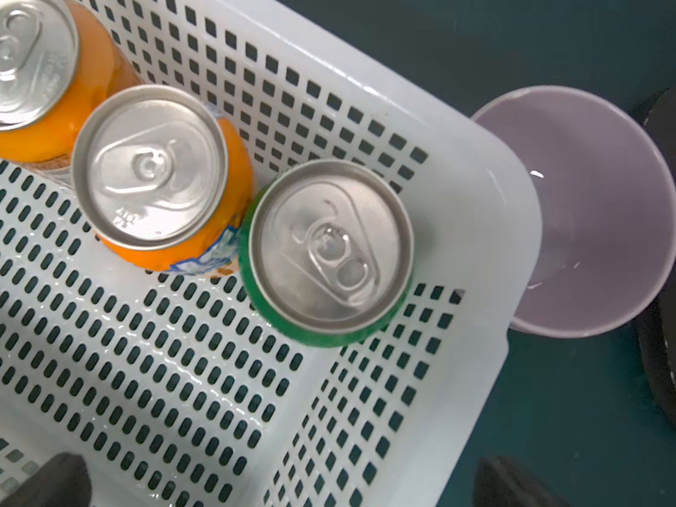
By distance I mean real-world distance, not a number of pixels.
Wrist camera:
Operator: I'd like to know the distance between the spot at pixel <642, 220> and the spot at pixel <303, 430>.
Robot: It comes to 20.2 centimeters.
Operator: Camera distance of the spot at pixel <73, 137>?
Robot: 13.9 centimeters, roughly.
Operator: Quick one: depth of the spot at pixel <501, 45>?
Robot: 30.2 centimeters, roughly.
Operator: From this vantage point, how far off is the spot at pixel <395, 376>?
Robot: About 17.5 centimeters.
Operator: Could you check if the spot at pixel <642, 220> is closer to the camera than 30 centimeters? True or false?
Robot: True.
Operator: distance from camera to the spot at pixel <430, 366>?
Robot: The spot at pixel <430, 366> sits about 16.2 centimeters away.
